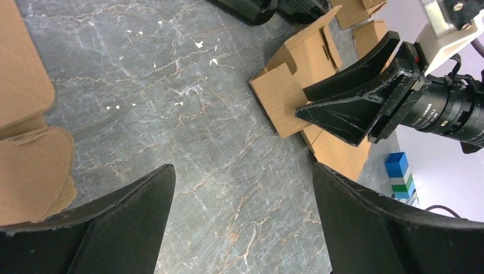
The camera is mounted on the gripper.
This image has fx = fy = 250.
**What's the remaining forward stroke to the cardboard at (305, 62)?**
around 27.7 cm

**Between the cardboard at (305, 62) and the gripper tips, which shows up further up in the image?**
the cardboard at (305, 62)

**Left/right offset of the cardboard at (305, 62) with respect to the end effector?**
right: 10.3 cm

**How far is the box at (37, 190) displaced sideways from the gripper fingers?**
left: 11.9 cm

